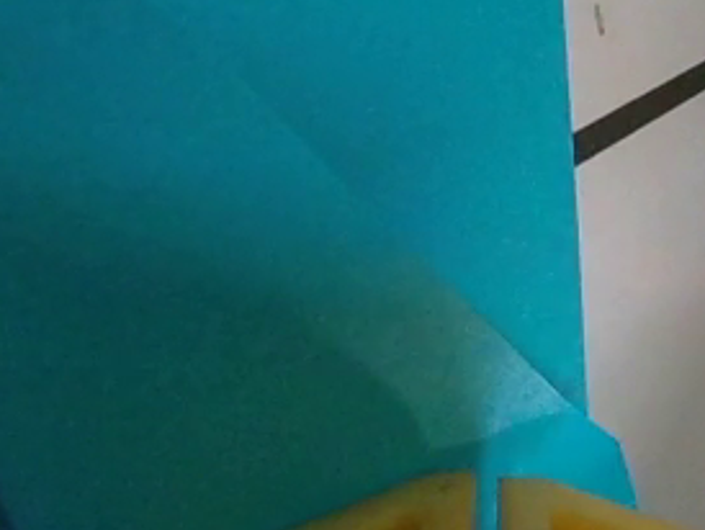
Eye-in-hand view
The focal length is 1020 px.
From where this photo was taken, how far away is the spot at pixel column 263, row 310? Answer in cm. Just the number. 7.6
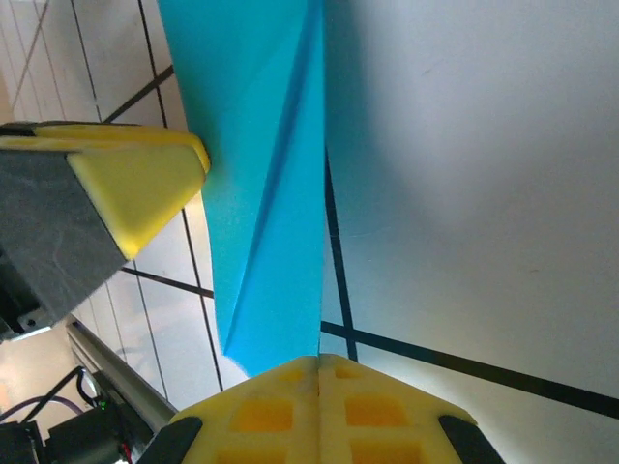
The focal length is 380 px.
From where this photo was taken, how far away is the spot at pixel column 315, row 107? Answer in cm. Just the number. 10.0
